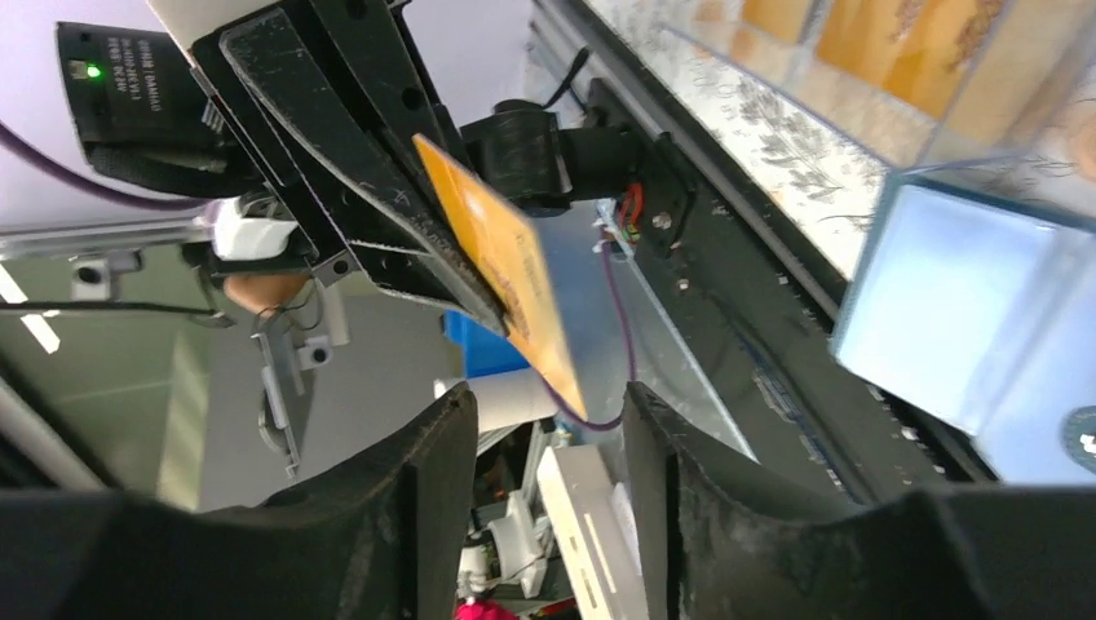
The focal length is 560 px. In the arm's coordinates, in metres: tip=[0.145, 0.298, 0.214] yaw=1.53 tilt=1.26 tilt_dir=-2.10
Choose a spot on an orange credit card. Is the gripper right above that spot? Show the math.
Orange credit card: pixel (493, 226)
Spot straight below the gripper: (1044, 292)
Gap right in the image ≈ -0.009 m
Gap up in the image ≈ 0.042 m
Image right, in the arm's axes = (cos(yaw), sin(yaw)) = (cos(1.53), sin(1.53)) = (0.041, 0.999)
Image up, in the arm's axes = (-sin(yaw), cos(yaw)) = (-0.999, 0.041)
Move = gap right · image right + gap up · image up = -0.009 · (0.041, 0.999) + 0.042 · (-0.999, 0.041) = (-0.042, -0.007) m
Target = tip + move = (0.145, 0.298) + (-0.042, -0.007) = (0.103, 0.291) m
Length of the move = √((-0.042)² + (-0.007)²) = 0.043 m
Lined up (within 0.02 m)? 0.043 ≥ 0.02, so no
